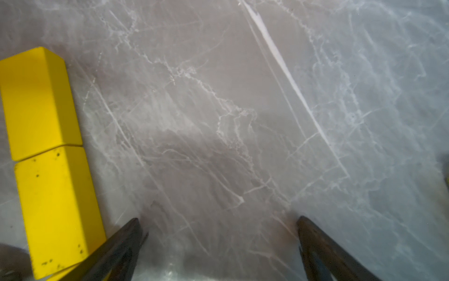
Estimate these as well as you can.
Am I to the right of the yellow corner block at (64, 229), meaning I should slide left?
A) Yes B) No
A)
